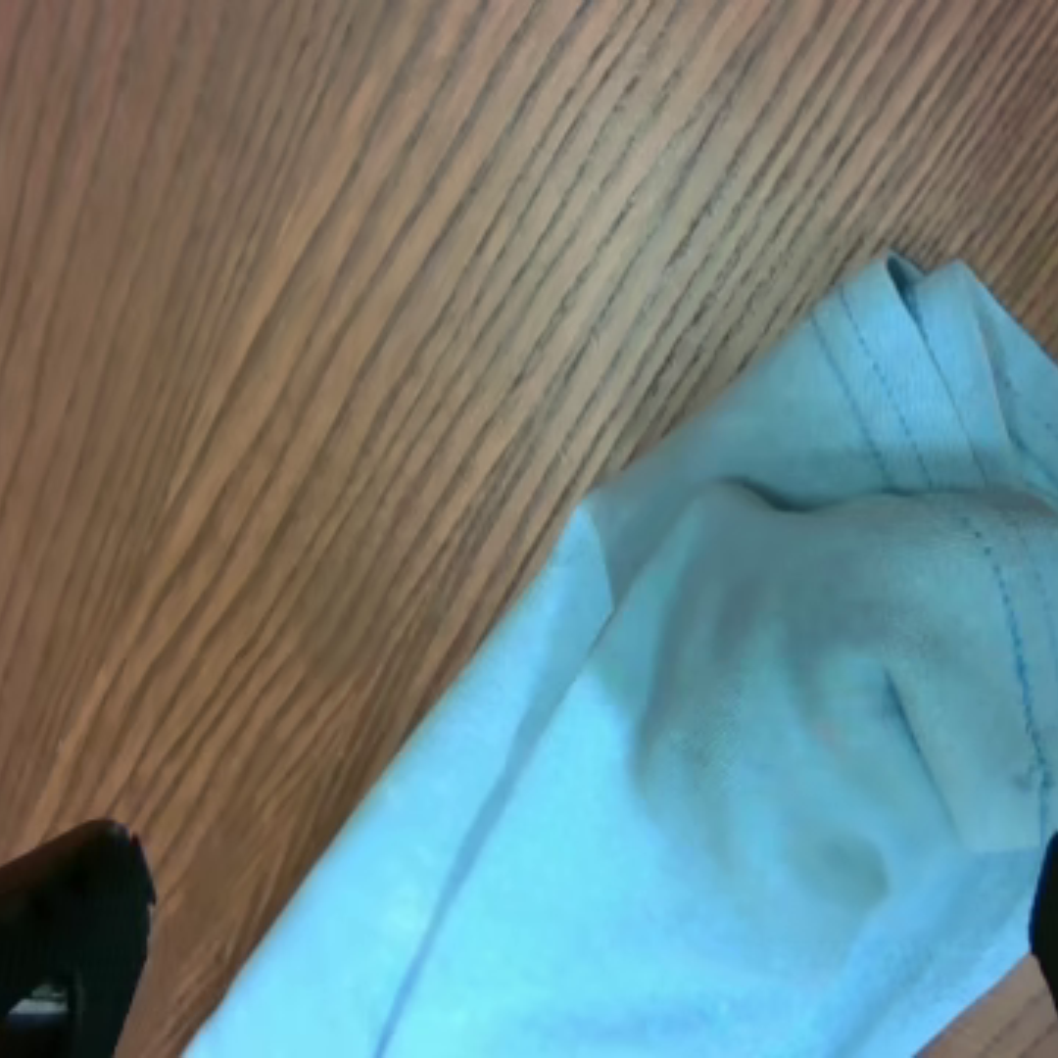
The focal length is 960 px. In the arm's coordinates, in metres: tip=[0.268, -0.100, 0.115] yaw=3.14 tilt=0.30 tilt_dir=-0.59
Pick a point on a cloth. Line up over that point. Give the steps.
Cloth: at (889, 642)
Going straight down, the gripper lands at: (708, 599)
Gap right in the picture ≈ 0.031 m
Gap up in the picture ≈ -0.001 m
Picture right, in the arm's axes = (cos(yaw), sin(yaw)) = (cos(3.14), sin(3.14)) = (-1.000, 0.002)
Picture up, in the arm's axes = (-sin(yaw), cos(yaw)) = (-0.002, -1.000)
Move = gap right · picture right + gap up · picture up = 0.031 · (-1.000, 0.002) + (-0.001) · (-0.002, -1.000) = (-0.031, 0.001) m
New position = tip + move = (0.268, -0.100) + (-0.031, 0.001) = (0.237, -0.099) m
Distance to move = √((-0.031)² + 0.001²) = 0.031 m
Already lined up (within 0.02 m)? 0.031 ≥ 0.02, so no
